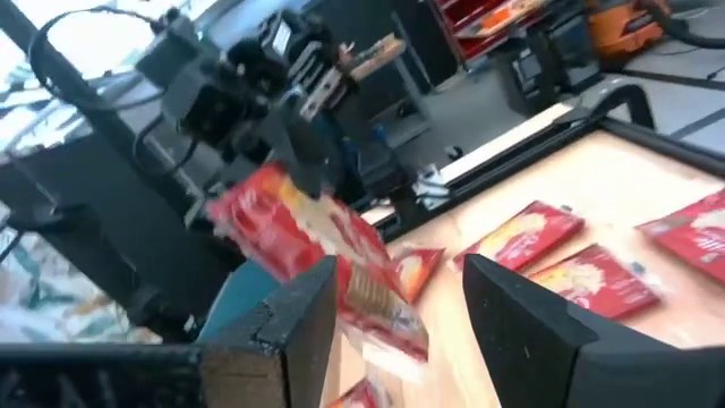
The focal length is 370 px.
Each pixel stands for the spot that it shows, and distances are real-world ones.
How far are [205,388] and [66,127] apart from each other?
445.8 cm

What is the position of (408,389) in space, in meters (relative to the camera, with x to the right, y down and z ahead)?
(0.052, 0.218, 0.435)

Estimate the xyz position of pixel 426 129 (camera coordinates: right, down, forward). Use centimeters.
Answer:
(51.0, -63.2, 302.1)

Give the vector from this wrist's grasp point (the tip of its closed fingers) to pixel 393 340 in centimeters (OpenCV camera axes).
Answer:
(0.7, 6.1, 10.9)

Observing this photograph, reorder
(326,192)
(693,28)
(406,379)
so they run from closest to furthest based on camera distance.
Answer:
(326,192)
(406,379)
(693,28)

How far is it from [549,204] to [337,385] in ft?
1.319

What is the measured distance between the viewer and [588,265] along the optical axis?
0.413 meters

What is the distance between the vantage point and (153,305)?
2.609 feet

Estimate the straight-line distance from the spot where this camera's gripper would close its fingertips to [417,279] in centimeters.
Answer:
47.0

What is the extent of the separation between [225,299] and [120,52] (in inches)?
167.45

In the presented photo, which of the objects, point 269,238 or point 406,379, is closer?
point 269,238

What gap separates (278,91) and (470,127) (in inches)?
116.82

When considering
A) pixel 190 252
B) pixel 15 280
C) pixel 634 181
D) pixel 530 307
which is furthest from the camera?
pixel 190 252

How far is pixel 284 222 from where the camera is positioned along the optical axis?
0.211 meters

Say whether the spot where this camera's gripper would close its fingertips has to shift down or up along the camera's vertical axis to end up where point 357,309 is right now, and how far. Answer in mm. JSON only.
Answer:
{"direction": "down", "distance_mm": 40}

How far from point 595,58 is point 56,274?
3706 mm

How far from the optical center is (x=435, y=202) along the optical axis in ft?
2.323

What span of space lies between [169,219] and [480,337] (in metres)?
3.447

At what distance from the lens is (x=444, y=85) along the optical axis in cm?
433.7

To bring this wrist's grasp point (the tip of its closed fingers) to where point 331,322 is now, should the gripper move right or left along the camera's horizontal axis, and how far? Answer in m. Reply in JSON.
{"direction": "left", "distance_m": 0.019}

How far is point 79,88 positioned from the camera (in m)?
0.593

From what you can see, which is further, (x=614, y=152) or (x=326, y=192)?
(x=614, y=152)

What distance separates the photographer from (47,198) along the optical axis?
7.418 ft

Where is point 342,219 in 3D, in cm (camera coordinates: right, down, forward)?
(-1.5, 0.9, 25.2)

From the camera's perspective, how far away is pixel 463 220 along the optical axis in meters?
0.648

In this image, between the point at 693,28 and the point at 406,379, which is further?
the point at 693,28

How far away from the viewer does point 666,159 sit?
0.489 m
